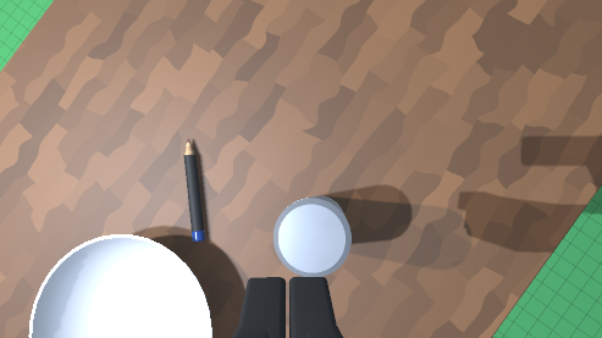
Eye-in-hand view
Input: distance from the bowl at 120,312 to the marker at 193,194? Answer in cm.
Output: Approximately 14.9 centimeters
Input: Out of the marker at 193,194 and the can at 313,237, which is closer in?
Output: The can
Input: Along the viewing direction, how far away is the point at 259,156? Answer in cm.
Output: Approximately 38.4 centimeters
